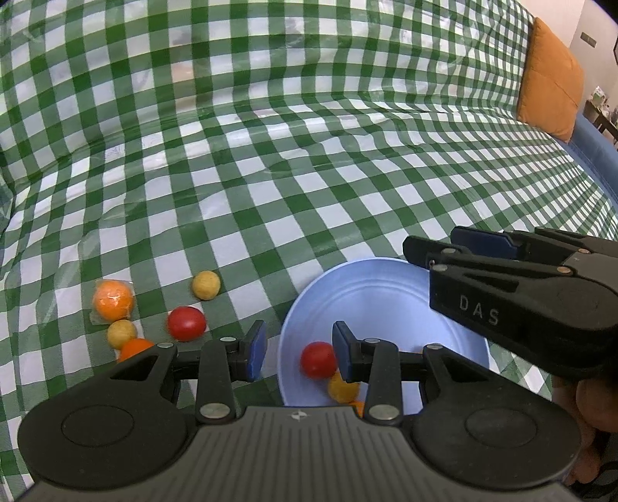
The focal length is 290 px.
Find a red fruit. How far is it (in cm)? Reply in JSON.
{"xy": [186, 324], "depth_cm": 22.1}
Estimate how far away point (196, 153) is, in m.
0.354
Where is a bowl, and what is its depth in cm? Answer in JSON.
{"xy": [370, 285], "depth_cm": 27.3}
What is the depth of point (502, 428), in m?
0.044
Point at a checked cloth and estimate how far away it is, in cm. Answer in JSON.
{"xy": [309, 154], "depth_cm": 37.9}
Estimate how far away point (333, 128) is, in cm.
41.7
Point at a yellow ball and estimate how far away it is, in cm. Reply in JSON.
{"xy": [206, 285], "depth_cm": 24.8}
